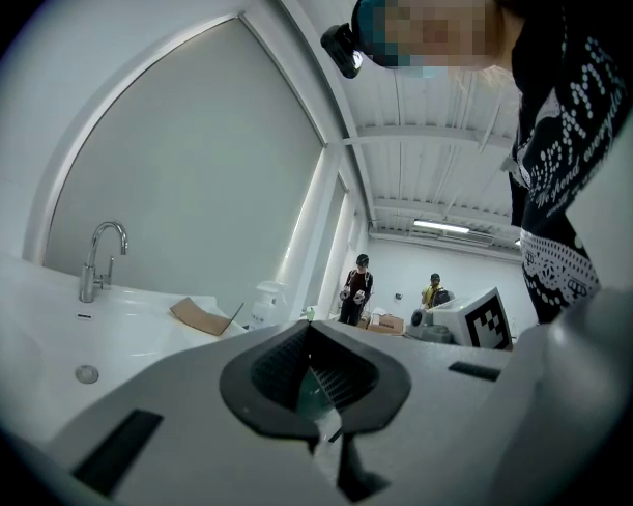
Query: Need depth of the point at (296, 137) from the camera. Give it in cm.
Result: 125 cm
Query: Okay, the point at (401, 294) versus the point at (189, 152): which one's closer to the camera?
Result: the point at (189, 152)
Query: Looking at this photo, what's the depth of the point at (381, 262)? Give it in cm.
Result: 407 cm
